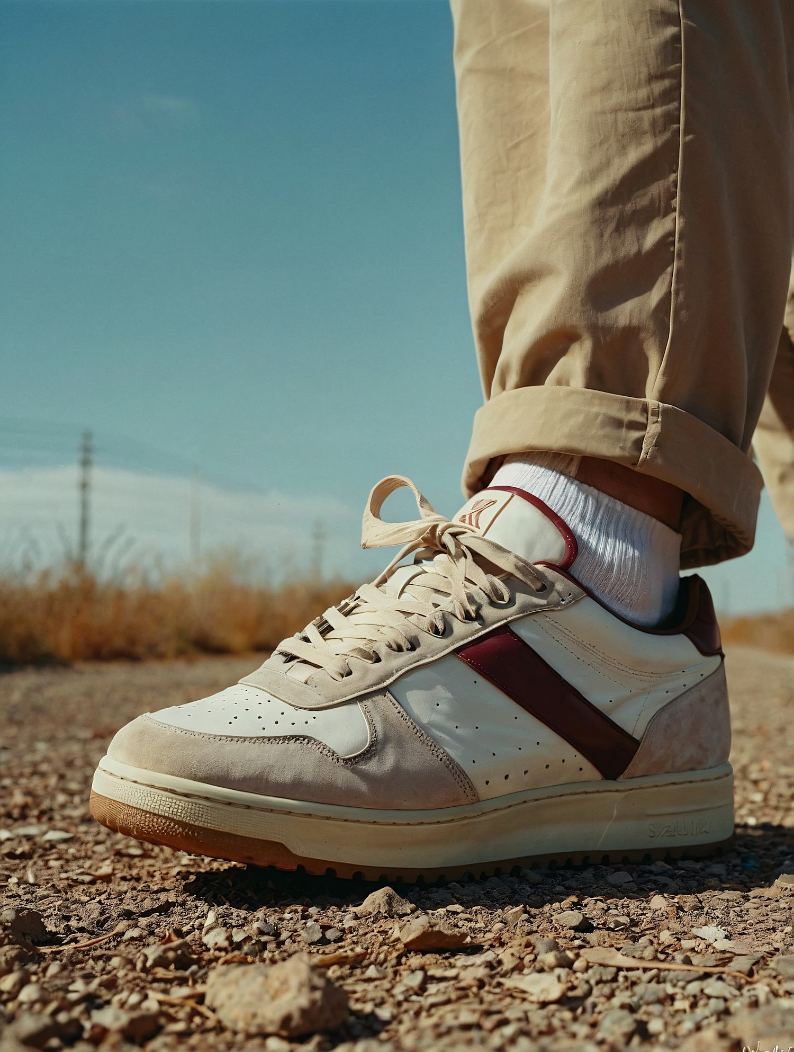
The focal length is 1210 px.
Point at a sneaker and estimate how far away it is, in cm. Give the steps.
Location: (448, 719)
Endpoints: (96, 776), (721, 676)
Size in the image = √((721 − 96)² + (776 − 676)²) = 633 px
Real size ≈ 29.0 cm
Distance from the camera = focal length × real size / size in the image = 1210 × 29.0 / 633 = 55.4 cm
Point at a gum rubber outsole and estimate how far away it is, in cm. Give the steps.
Location: (290, 864)
Endpoints: (90, 811), (721, 853)
Size in the image = √((721 − 90)² + (853 − 811)²) = 632 px
Real size ≈ 27.0 cm
Distance from the camera = focal length × real size / size in the image = 1210 × 27.0 / 632 = 51.7 cm
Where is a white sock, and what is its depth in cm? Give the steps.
Location: (607, 540)
Endpoints: (514, 455), (672, 605)
Size in the image = √((672 − 514)² + (605 − 455)²) = 218 px
Real size ≈ 10.4 cm
Distance from the camera = focal length × real size / size in the image = 1210 × 10.4 / 218 = 57.7 cm
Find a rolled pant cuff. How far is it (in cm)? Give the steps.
Location: (635, 449)
Endpoints: (484, 405), (757, 502)
Size in the image = √((757 − 484)² + (502 − 405)²) = 290 px
Real size ≈ 13.7 cm
Distance from the camera = focal length × real size / size in the image = 1210 × 13.7 / 290 = 57.2 cm
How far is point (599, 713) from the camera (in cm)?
56.7
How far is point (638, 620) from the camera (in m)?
0.590
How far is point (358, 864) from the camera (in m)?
0.522
